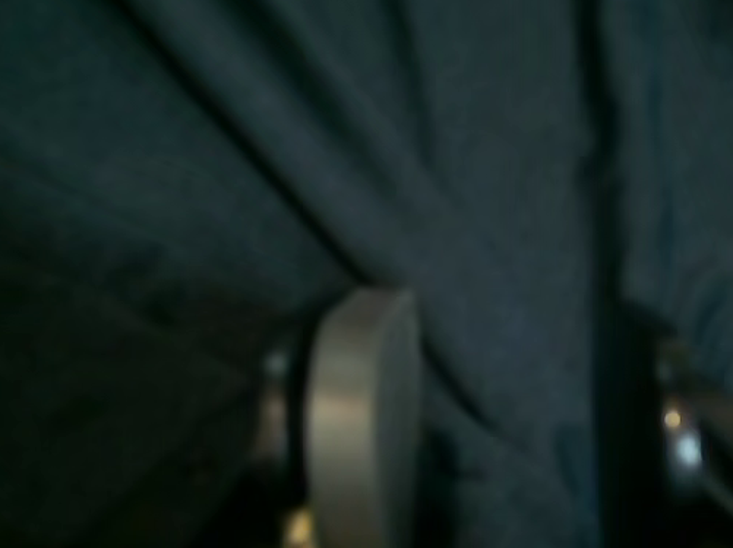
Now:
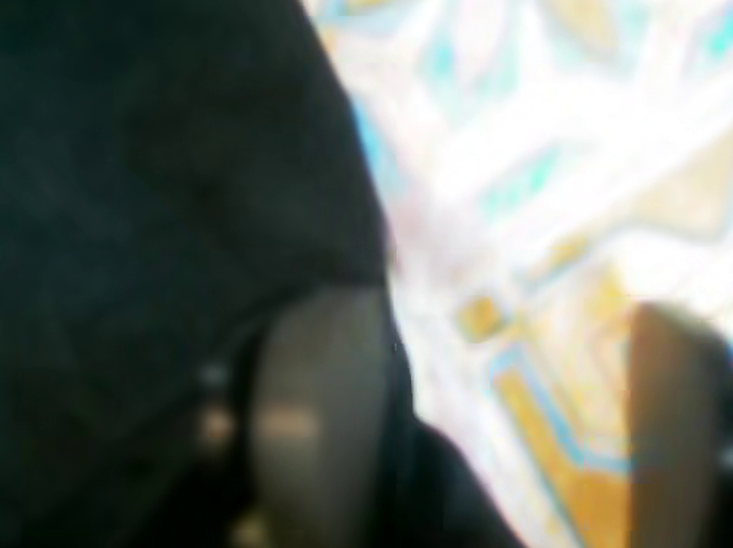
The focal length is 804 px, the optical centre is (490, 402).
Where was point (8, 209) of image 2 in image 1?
out of view
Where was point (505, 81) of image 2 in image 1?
out of view
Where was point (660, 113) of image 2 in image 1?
out of view
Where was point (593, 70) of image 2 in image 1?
out of view
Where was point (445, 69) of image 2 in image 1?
out of view
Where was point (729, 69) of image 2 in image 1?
out of view
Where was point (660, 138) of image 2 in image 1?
out of view
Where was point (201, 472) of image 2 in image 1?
on the gripper
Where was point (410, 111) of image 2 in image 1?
out of view
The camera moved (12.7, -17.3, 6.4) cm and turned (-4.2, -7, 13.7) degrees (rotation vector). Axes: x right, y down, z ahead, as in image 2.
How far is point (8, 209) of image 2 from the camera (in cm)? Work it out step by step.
Same point in image 1: out of view, so can't triangulate
Estimated depth: about 11.7 cm
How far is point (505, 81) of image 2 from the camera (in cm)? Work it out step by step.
Same point in image 1: out of view, so can't triangulate
Estimated depth: about 12.5 cm
